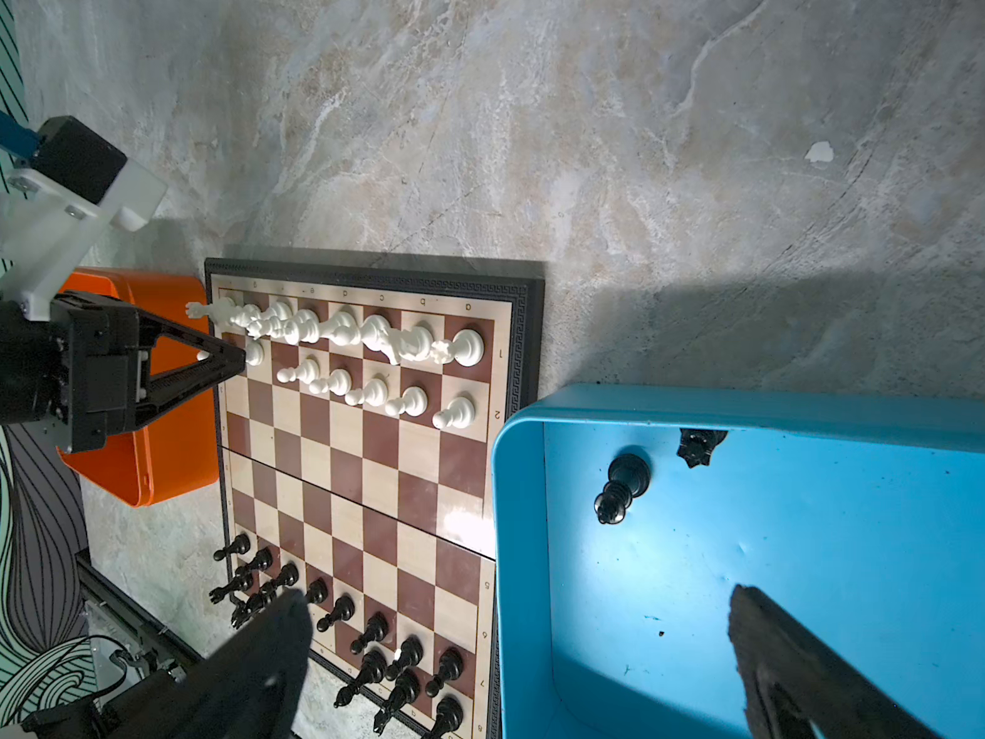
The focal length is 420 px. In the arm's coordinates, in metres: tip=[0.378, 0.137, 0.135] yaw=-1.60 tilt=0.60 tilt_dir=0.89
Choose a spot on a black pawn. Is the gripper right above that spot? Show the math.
Black pawn: pixel (627, 484)
Going straight down, the gripper lands at: (633, 456)
Error right in the image ≈ 0.000 m
Error up in the image ≈ -0.007 m
Image right, in the arm's axes = (cos(yaw), sin(yaw)) = (cos(-1.60), sin(-1.60)) = (-0.029, -1.000)
Image up, in the arm's axes = (-sin(yaw), cos(yaw)) = (1.000, -0.029)
Move = error right × image right + error up × image up = 0.000 × (-0.029, -1.000) + (-0.007) × (1.000, -0.029) = (-0.007, 0.000) m
New position = tip + move = (0.378, 0.137) + (-0.007, 0.000) = (0.371, 0.137) m
Distance to move = √((-0.007)² + 0.000²) = 0.007 m
Lined up (within 0.02 m)? 0.007 < 0.02, so yes
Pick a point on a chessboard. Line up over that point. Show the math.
Chessboard: pixel (351, 489)
Going straight down, the gripper lands at: (633, 456)
Error right in the image ≈ -0.186 m
Error up in the image ≈ -0.048 m
Image right, in the arm's axes = (cos(yaw), sin(yaw)) = (cos(-1.60), sin(-1.60)) = (-0.029, -1.000)
Image up, in the arm's axes = (-sin(yaw), cos(yaw)) = (1.000, -0.029)
Move = error right × image right + error up × image up = -0.186 × (-0.029, -1.000) + (-0.048) × (1.000, -0.029) = (-0.043, 0.187) m
New position = tip + move = (0.378, 0.137) + (-0.043, 0.187) = (0.335, 0.324) m
Distance to move = √((-0.043)² + 0.187²) = 0.192 m
Lined up before the move (within 0.02 m)? 0.192 ≥ 0.02, so no
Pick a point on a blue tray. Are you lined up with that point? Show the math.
Blue tray: pixel (911, 518)
Going straight down, the gripper lands at: (633, 456)
Error right in the image ≈ 0.101 m
Error up in the image ≈ -0.009 m
Image right, in the arm's axes = (cos(yaw), sin(yaw)) = (cos(-1.60), sin(-1.60)) = (-0.029, -1.000)
Image up, in the arm's axes = (-sin(yaw), cos(yaw)) = (1.000, -0.029)
Move = error right × image right + error up × image up = 0.101 × (-0.029, -1.000) + (-0.009) × (1.000, -0.029) = (-0.012, -0.101) m
New position = tip + move = (0.378, 0.137) + (-0.012, -0.101) = (0.366, 0.036) m
Distance to move = √((-0.012)² + (-0.101)²) = 0.102 m
Lined up (within 0.02 m)? 0.102 ≥ 0.02, so no
